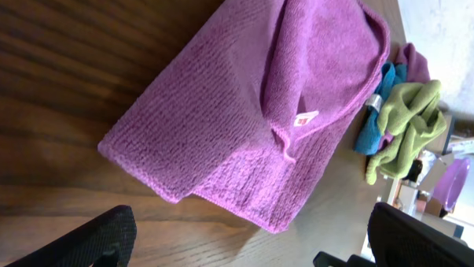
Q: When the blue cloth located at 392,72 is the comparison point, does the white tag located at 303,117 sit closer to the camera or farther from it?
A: Closer
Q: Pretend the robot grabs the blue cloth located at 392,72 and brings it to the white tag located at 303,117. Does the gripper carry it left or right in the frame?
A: Left
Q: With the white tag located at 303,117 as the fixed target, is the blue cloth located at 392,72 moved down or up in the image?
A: Down
